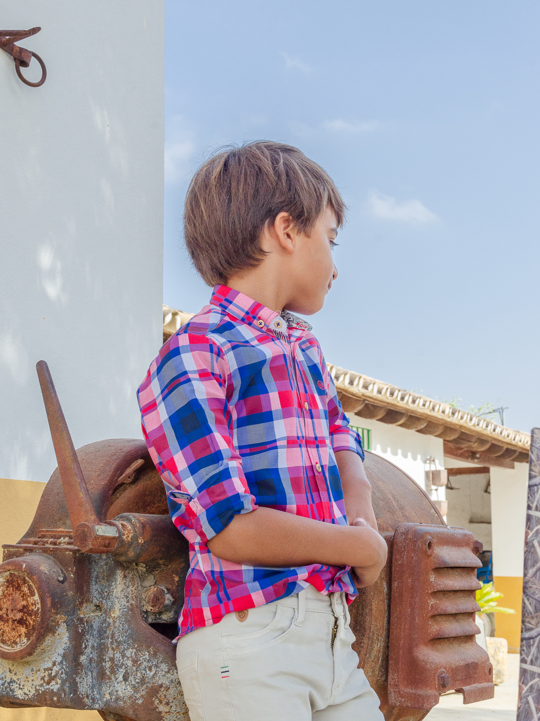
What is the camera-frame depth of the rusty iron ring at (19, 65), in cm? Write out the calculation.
Opposite edges: (32, 51), (32, 87)
Real size across the view ≈ 14.4 cm
Size in the image = 87 - 51 = 36 px
Focal length ≈ 730 px
Distance from the camera = focal length × real size / size in the image = 730 × 14.4 / 36 = 292.0 cm
